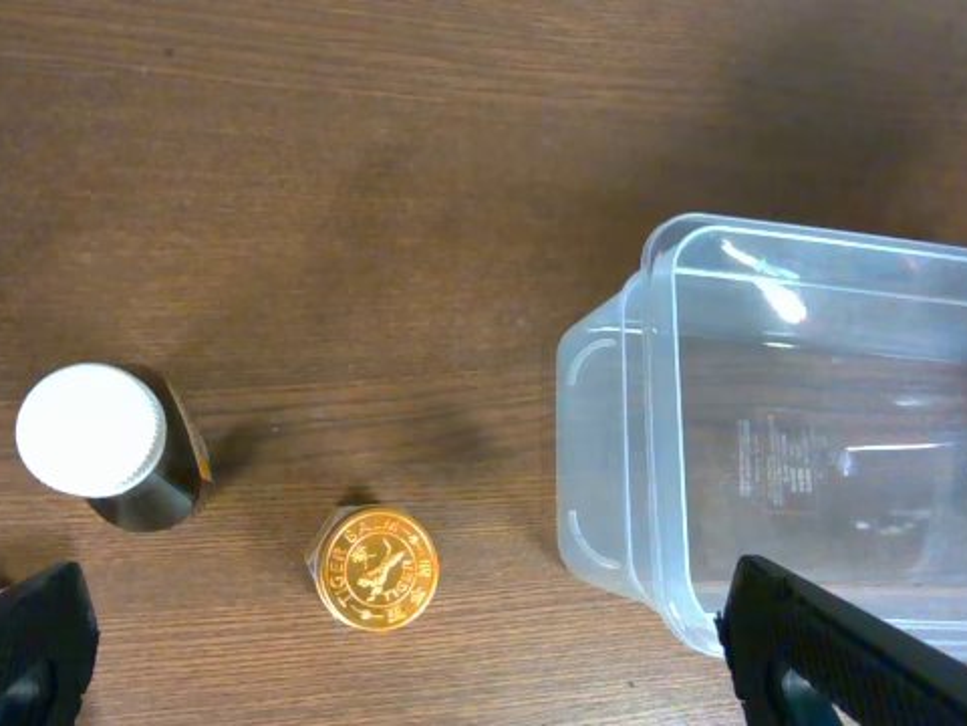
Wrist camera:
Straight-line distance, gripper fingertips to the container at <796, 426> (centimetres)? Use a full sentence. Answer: The gap from the gripper tips to the container at <796, 426> is around 28.6 centimetres.
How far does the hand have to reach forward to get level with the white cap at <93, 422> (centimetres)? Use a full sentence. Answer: The fingertips would come level with the white cap at <93, 422> after a forward move of 5.5 centimetres.
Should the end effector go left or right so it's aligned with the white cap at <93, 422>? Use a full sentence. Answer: Aligning the TCP with the white cap at <93, 422> requires a shift to the left.
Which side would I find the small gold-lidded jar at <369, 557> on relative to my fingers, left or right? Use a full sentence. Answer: With the gripper as reference, the small gold-lidded jar at <369, 557> sits to the left.
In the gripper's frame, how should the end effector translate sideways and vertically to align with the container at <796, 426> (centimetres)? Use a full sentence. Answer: In the gripper's frame, pointing the fingers straight at the container at <796, 426> calls for a shift of 18.4 centimetres right and 9.2 centimetres down.
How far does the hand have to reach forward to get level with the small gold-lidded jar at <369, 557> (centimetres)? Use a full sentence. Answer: Moving straight along its axis, the tool tip reaches the level of the small gold-lidded jar at <369, 557> after 9.1 centimetres.
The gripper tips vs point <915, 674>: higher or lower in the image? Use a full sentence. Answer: In the image, the gripper tips appear higher than point <915, 674>.
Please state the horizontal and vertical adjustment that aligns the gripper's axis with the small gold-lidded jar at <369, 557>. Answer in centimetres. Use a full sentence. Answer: In the gripper's frame, pointing the fingers straight at the small gold-lidded jar at <369, 557> calls for a shift of 1.4 centimetres left and 7.6 centimetres down.
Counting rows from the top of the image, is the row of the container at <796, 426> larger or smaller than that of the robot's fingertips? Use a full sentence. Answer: The row number is smaller for the container at <796, 426>.
